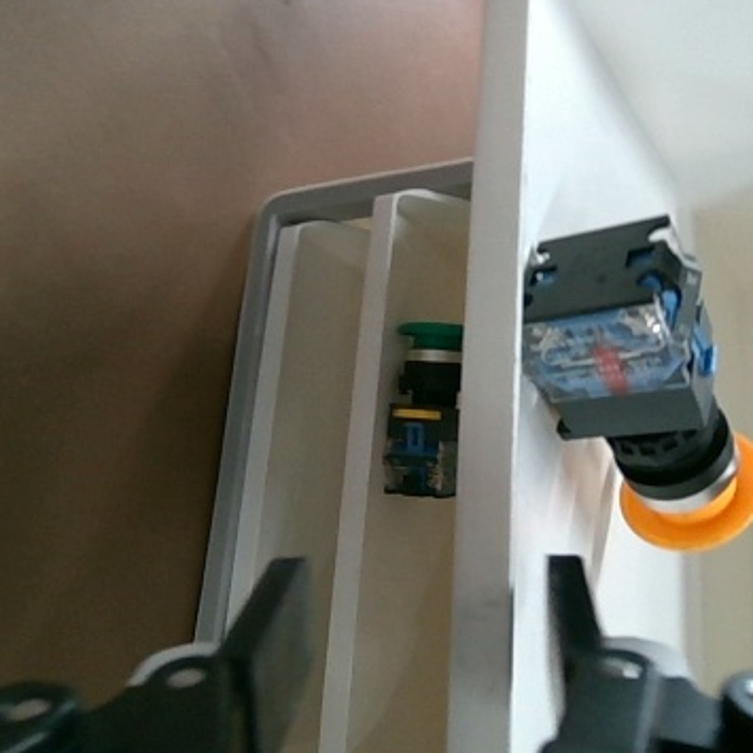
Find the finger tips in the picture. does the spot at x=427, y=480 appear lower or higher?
The spot at x=427, y=480 is higher in the picture.

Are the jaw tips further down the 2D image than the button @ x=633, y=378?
Yes.

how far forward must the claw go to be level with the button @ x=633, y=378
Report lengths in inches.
I'd say 0.8 inches.

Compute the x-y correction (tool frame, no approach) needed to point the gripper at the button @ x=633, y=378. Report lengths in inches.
You'd go 1.7 inches to the right and 1.6 inches up.

